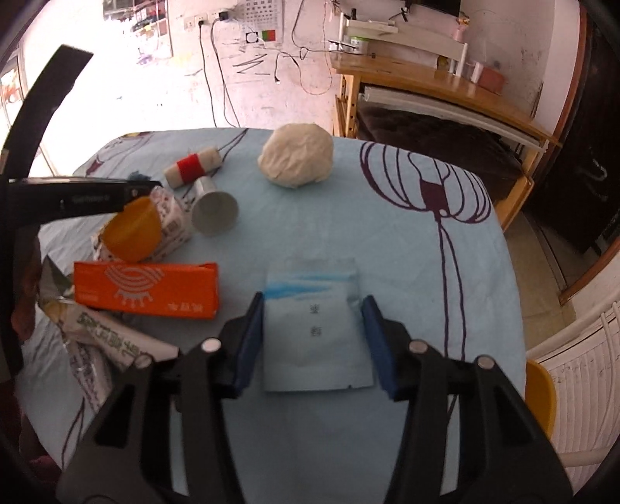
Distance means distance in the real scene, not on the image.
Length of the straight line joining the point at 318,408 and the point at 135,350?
about 8.7 centimeters
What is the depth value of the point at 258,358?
about 10.6 centimeters
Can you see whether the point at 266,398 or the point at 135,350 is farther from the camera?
the point at 266,398
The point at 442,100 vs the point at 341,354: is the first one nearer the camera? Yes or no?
no
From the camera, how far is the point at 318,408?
about 9.3 centimeters
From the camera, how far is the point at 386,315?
about 12.5 centimeters
